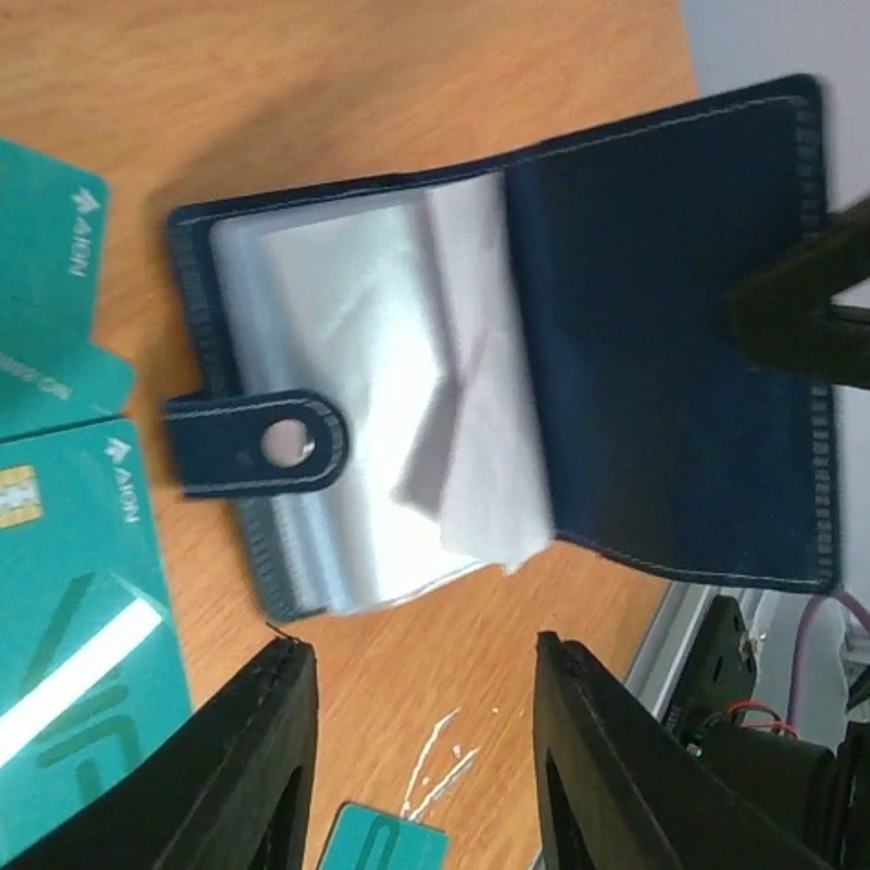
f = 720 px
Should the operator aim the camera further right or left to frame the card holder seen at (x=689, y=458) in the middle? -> right
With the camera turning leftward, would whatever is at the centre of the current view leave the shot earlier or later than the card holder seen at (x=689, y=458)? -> later
